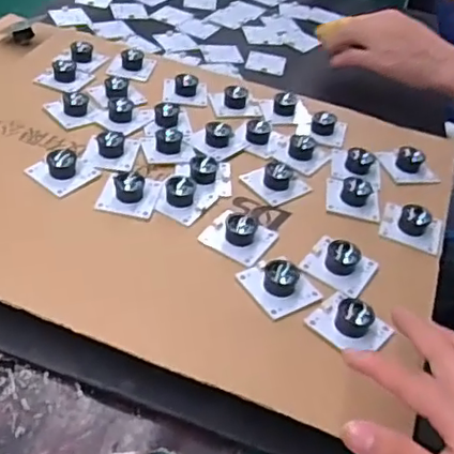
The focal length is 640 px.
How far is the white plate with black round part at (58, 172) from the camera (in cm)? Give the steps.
Edge pixels: (24, 170), (100, 174)
Physical span ≈ 5.8 cm
Span in the image = √((100 - 24)² + (174 - 170)²) = 76 px
Distance from the camera = focal length · physical span / span in the image = 640 · 5.8 / 76 = 48.8 cm
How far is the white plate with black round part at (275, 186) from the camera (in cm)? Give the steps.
Edge pixels: (239, 176), (311, 190)
Physical span ≈ 5.8 cm
Span in the image = √((311 - 239)² + (190 - 176)²) = 73 px
Distance from the camera = focal length · physical span / span in the image = 640 · 5.8 / 73 = 50.8 cm
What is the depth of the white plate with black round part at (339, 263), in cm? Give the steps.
Edge pixels: (312, 247), (370, 281)
Physical span ≈ 4.6 cm
Span in the image = √((370 - 312)² + (281 - 247)²) = 67 px
Distance from the camera = focal length · physical span / span in the image = 640 · 4.6 / 67 = 43.9 cm
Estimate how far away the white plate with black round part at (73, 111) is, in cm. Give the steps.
Edge pixels: (43, 109), (98, 109)
Physical span ≈ 4.8 cm
Span in the image = 98 - 43 = 55 px
Distance from the camera = focal length · physical span / span in the image = 640 · 4.8 / 55 = 55.9 cm
